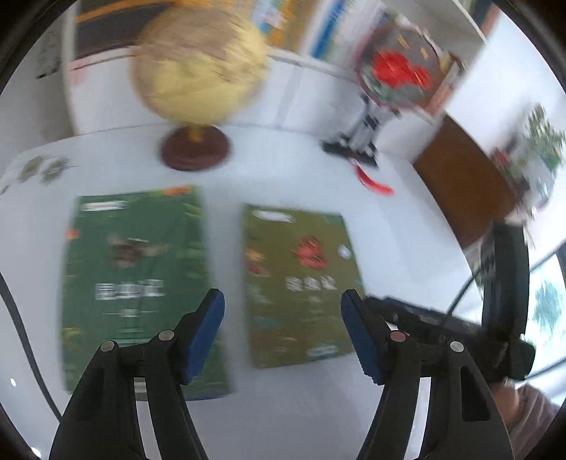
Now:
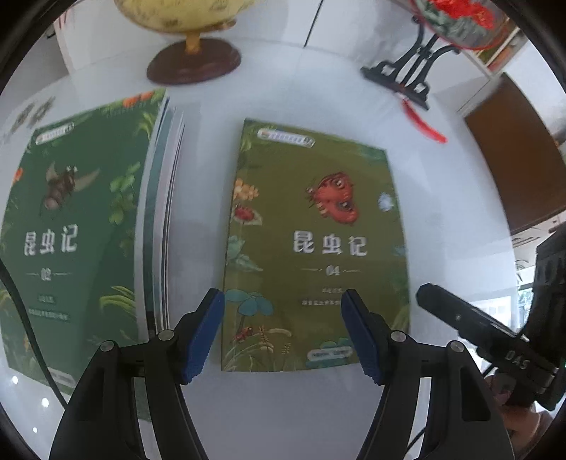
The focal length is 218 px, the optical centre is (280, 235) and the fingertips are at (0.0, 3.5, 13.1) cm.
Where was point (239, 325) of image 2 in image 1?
[263, 337]
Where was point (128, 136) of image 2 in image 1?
[179, 220]
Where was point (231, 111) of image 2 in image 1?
[231, 194]
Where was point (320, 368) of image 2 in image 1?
[318, 361]
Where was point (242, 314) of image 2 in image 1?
[264, 330]
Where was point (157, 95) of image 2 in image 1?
[191, 191]
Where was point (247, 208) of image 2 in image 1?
[255, 266]
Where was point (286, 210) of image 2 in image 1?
[280, 265]
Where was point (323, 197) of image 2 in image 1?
[302, 254]
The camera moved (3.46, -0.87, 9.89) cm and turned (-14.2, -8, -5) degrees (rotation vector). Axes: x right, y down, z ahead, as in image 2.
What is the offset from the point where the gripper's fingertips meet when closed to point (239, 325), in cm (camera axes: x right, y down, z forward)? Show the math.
Match in image 1: (263, 337)
Lens distortion: small
With the camera's turn undone = (263, 337) rotated by (14.2, 8, 5) degrees = (288, 276)
Shift in x = 288 - 239 = 49 px
Pixels from centre = 288 - 280 = 8 px
Depth = (focal length * move right - pixels from centre * move ahead) / shift = (218 * 3.46 - 8 * 9.89) / 49 = (754.28 - 79.12) / 49 = 675.16 / 49 = 13.8 cm
Right of the camera ≈ -2.8 cm
Down from the camera ≈ 6.1 cm
From the fingertips = (right, down, depth) - fingertips = (-2.8, 6.1, 13.8) - (0.0, 3.5, 13.1) = (-2.8, 2.6, 0.7) cm
Between the fingers? no
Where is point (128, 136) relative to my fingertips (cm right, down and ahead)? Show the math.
Match in image 1: (179, 220)
Lens distortion: too large to triangulate
Estimated depth ≈ 11.2 cm
Right of the camera ≈ -10.6 cm
Down from the camera ≈ -6.9 cm
From the fingertips = (right, down, depth) - fingertips = (-10.6, -6.9, 11.2) - (0.0, 3.5, 13.1) = (-10.6, -10.4, -1.9) cm
Between the fingers? no
